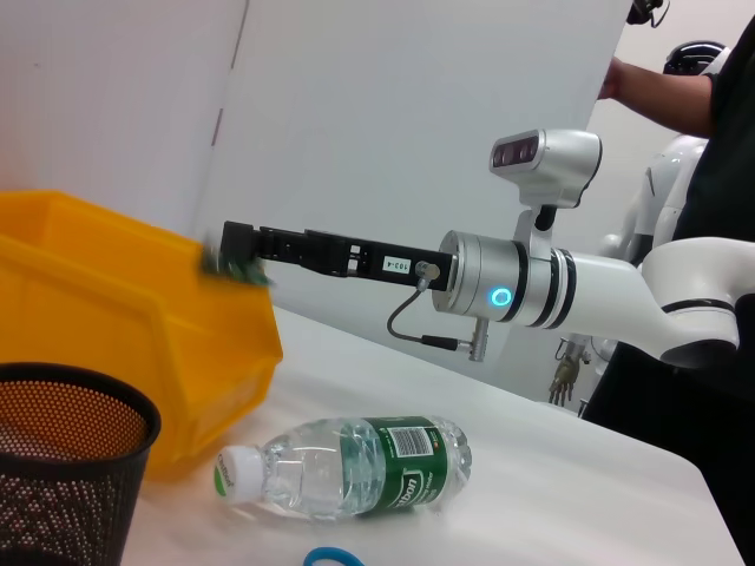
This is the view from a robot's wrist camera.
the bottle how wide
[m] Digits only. 0.062
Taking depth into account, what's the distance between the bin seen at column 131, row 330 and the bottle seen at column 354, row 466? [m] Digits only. 0.155
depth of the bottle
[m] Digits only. 0.440
